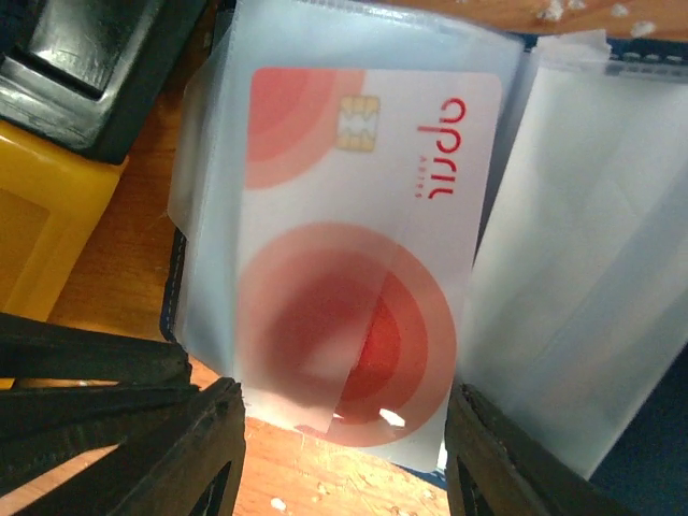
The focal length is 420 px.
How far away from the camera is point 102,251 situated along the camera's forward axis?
0.153 meters

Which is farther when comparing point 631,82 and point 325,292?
point 325,292

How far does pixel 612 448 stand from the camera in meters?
0.083

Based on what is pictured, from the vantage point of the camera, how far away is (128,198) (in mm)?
145

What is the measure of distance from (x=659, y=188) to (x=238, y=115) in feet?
0.284

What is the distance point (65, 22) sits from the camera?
0.290ft

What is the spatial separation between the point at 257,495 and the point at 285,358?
6.0 cm

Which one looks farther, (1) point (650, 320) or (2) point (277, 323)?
(2) point (277, 323)

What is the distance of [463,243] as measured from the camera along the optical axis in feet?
0.273

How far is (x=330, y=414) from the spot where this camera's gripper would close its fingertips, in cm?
0.7

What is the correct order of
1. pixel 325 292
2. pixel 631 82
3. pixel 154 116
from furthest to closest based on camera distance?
pixel 154 116
pixel 325 292
pixel 631 82

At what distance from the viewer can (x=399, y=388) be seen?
0.301ft

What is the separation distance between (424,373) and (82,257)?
13.8cm

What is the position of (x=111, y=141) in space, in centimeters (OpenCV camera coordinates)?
(-5.6, -2.7, 10.0)

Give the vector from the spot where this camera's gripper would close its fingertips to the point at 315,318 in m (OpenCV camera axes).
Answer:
(-0.008, -0.018, 0.000)

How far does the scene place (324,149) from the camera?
3.60 inches

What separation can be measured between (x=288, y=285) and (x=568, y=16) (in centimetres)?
8.1

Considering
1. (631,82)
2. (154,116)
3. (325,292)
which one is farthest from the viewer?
(154,116)

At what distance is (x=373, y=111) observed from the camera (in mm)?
86

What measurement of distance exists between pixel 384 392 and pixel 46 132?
0.097 m

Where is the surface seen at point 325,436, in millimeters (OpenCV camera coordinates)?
(-4, 43, 100)

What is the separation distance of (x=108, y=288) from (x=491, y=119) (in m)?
0.142

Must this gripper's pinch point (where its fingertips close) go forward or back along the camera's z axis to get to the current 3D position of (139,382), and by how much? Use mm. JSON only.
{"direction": "forward", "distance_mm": 20}

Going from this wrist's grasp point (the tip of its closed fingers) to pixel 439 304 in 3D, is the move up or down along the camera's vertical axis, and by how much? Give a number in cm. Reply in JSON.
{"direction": "up", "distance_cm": 2.3}

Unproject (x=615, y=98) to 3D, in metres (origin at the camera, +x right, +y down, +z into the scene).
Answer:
(0.048, -0.028, 0.074)

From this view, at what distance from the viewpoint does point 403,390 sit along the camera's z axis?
0.301 feet

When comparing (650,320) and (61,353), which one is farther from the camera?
(61,353)
